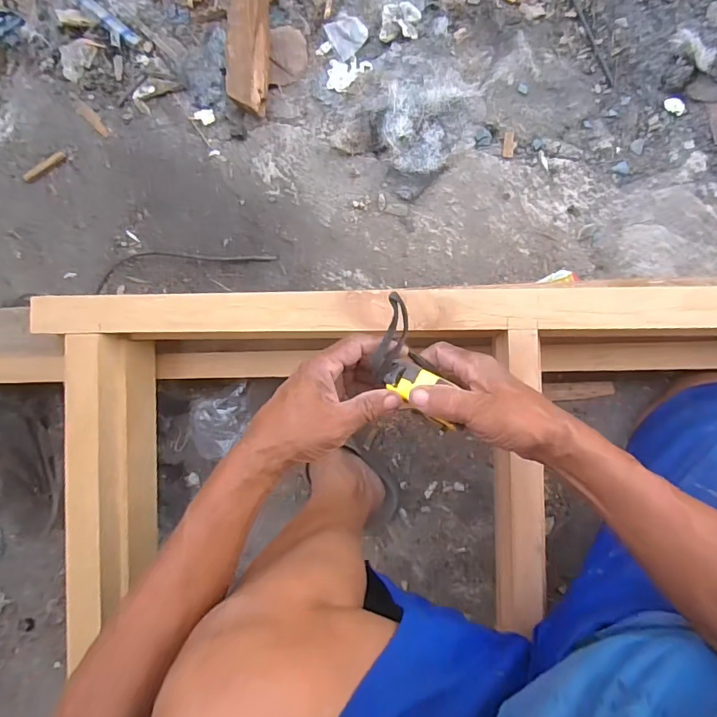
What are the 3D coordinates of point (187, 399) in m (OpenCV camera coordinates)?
(-0.264, 0.060, 0.784)

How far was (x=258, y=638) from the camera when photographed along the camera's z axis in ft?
0.97

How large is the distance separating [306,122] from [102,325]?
40.7cm

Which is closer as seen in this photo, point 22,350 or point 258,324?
point 258,324

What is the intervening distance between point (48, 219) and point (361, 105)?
0.54 metres

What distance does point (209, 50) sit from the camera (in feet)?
2.41

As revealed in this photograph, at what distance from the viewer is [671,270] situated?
629 mm

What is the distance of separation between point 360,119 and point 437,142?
12.1 centimetres

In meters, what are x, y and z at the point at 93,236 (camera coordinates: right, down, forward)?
(-0.420, -0.201, 0.795)

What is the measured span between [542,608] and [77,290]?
31.78 inches

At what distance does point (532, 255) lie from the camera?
67.0 centimetres

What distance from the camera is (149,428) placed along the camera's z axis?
67.4 cm

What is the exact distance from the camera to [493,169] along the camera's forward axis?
660 millimetres

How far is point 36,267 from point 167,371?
331mm

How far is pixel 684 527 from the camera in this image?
326 millimetres

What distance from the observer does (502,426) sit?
1.205 feet

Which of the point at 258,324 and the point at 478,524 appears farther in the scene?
the point at 478,524

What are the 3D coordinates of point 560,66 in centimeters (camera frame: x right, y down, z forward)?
(30.5, -44.1, 64.9)

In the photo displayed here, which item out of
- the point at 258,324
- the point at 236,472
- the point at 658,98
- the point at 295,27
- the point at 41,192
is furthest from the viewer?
the point at 41,192

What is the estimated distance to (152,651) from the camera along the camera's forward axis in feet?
1.13

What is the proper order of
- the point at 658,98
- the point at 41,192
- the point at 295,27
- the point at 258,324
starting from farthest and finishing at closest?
the point at 41,192, the point at 295,27, the point at 658,98, the point at 258,324

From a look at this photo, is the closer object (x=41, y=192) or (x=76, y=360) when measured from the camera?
(x=76, y=360)

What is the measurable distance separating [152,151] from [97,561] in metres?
0.58
